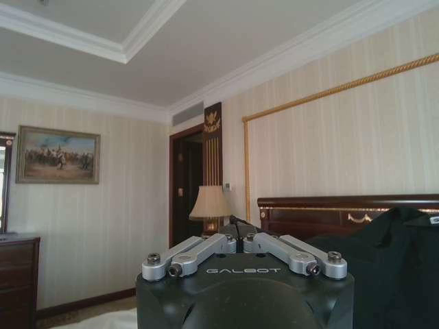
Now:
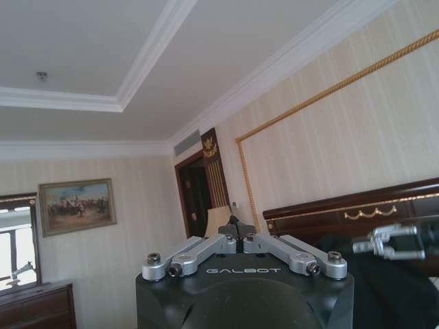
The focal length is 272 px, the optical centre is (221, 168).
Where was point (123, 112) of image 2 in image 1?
[127, 64]
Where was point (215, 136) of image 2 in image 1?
[220, 111]
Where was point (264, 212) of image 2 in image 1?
[259, 199]
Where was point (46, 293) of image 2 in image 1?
[9, 243]
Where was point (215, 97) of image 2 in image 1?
[228, 69]
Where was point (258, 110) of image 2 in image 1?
[274, 90]
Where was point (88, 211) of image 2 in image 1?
[70, 165]
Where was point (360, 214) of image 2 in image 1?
[365, 218]
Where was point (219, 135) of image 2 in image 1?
[225, 111]
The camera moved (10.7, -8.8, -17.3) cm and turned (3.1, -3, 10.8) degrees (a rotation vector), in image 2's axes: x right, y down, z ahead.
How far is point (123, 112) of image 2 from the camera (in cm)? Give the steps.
Match in image 1: (127, 64)
Lens distortion: small
With the camera's turn undone = (127, 64) rotated by (-3.1, 3, -10.8) degrees = (128, 99)
Parallax in y = 99 − 112 = -13 px
Pixels from centre = 99 − 168 = -69 px
Depth = (focal length × move down − pixels from centre × move ahead) / parallax = (272 × (-8.8) − (-69) × (-17.3)) / (-13) = (-2393.6 − 1193.7) / (-13) = -3587.3 / (-13) = 275.9 cm
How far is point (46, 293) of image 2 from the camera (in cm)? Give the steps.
Match in image 1: (9, 243)
Lens distortion: small
With the camera's turn undone = (9, 243) rotated by (-3.1, 3, -10.8) degrees = (46, 293)
Parallax in x = 46 − 46 = 0 px, too small to triangulate
Estimated depth ≈ 239.3 cm
